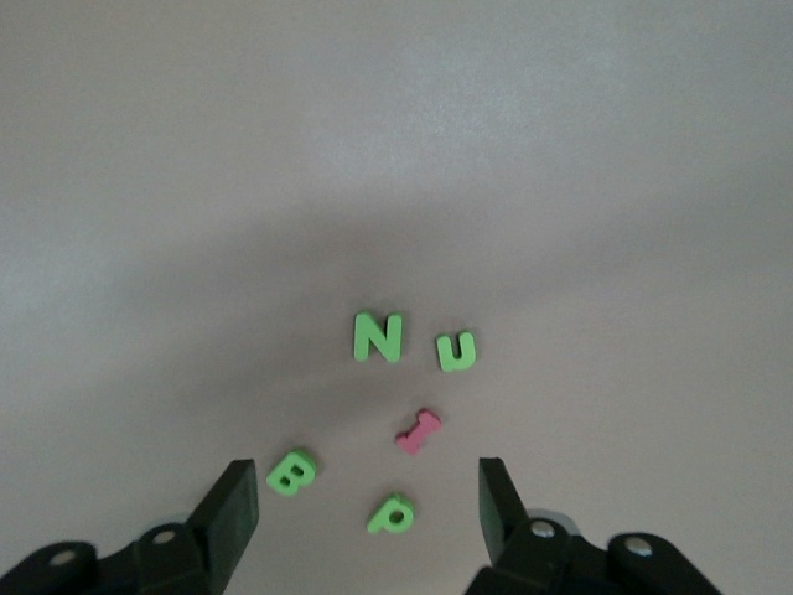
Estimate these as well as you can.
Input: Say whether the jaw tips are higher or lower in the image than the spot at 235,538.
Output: higher
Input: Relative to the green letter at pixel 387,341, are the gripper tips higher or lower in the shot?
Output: lower
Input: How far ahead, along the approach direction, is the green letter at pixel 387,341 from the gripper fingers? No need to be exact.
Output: ~15 centimeters
